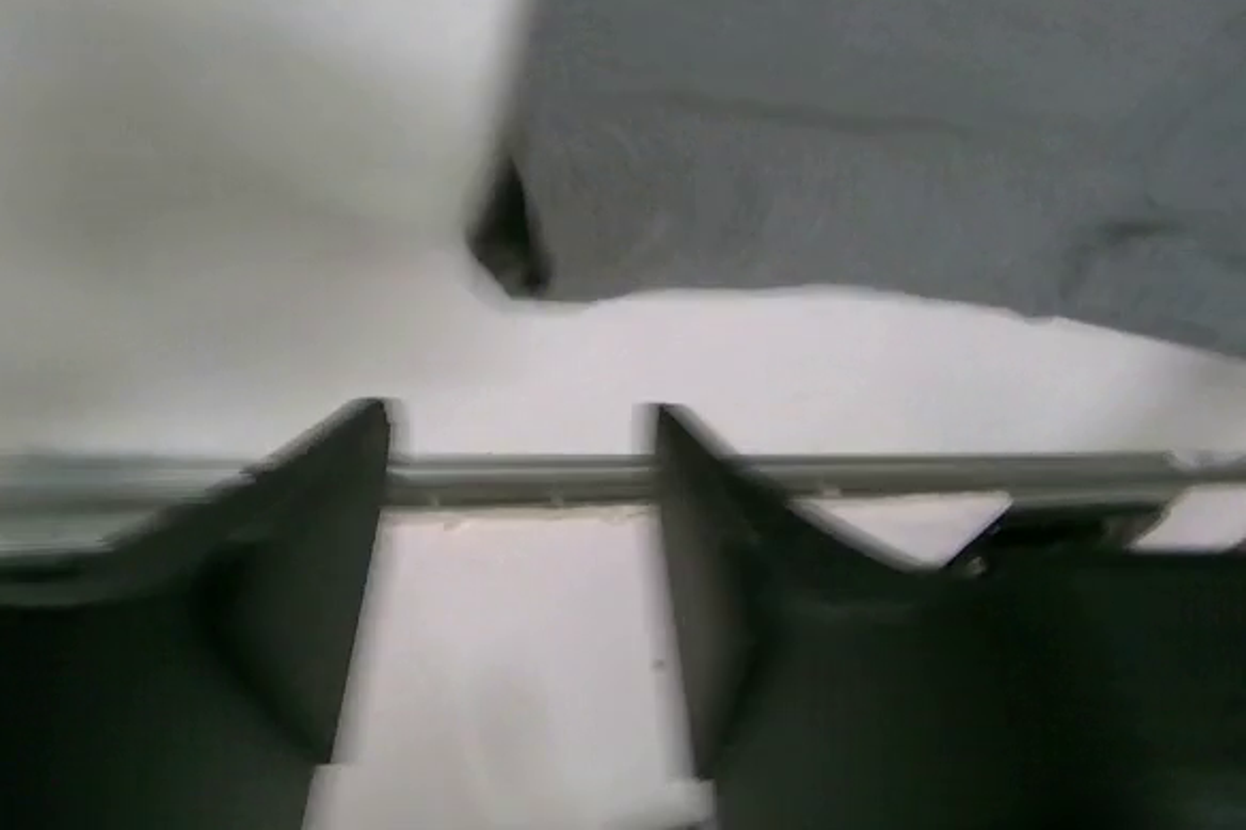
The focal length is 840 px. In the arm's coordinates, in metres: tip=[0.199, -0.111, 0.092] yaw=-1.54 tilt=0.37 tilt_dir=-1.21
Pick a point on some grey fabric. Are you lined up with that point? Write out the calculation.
Grey fabric: at (920, 50)
Spot straight below the gripper: (409, 169)
Error right in the image ≈ 0.144 m
Error up in the image ≈ 0.010 m
Image right, in the arm's axes = (cos(yaw), sin(yaw)) = (cos(-1.54), sin(-1.54)) = (0.031, -1.000)
Image up, in the arm's axes = (-sin(yaw), cos(yaw)) = (1.000, 0.031)
Move = error right × image right + error up × image up = 0.144 × (0.031, -1.000) + 0.010 × (1.000, 0.031) = (0.014, -0.144) m
Target = tip + move = (0.199, -0.111) + (0.014, -0.144) = (0.213, -0.255) m
Distance to move = √(0.014² + (-0.144)²) = 0.145 m
Lined up (within 0.02 m)? 0.145 ≥ 0.02, so no
